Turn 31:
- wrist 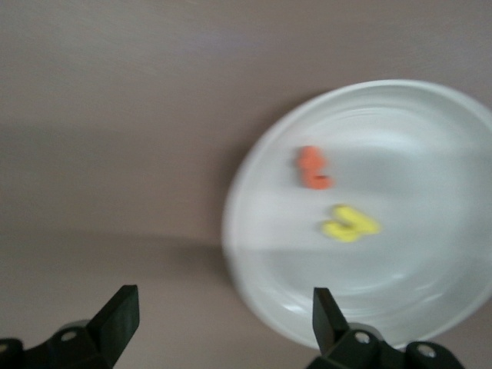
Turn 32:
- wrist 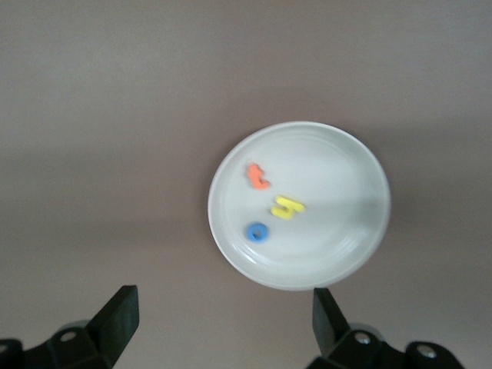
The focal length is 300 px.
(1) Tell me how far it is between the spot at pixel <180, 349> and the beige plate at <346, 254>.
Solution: 26.9 centimetres
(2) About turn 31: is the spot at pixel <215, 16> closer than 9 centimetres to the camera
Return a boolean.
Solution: False
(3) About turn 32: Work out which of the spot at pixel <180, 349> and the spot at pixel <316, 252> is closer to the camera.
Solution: The spot at pixel <316, 252> is in front.
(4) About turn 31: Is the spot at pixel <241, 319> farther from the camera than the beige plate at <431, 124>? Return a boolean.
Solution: True
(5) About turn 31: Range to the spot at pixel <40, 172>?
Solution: Somewhere near 21.6 centimetres.
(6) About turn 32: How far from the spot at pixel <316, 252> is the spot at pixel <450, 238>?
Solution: Close to 16.5 centimetres.
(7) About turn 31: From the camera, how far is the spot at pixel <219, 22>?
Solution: Looks like 19.0 centimetres.
